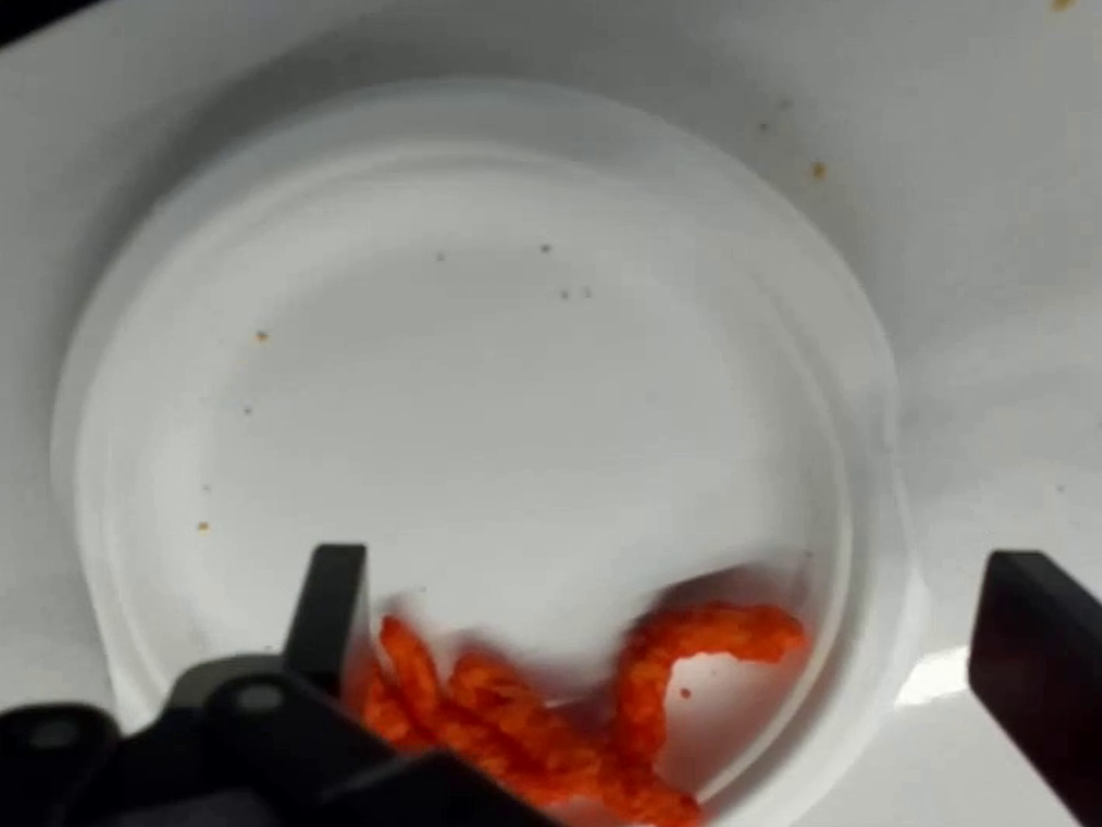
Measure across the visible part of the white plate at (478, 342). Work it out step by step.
Physical size ~ 14.8 cm
Opposite edges: (67, 362), (900, 501)
Apparent size = sqrt((900 - 67)**2 + (501 - 362)**2) = 845 px
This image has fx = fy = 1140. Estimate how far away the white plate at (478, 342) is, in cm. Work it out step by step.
Depth = focal length * physical size / apparent size = 1140 * 14.8 / 845 = 20.0 cm
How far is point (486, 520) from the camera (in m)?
0.20
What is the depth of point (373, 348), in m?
0.20
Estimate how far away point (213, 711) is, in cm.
11.3
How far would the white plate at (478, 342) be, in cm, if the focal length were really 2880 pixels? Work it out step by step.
Depth = focal length * physical size / apparent size = 2880 * 14.8 / 845 = 50.4 cm
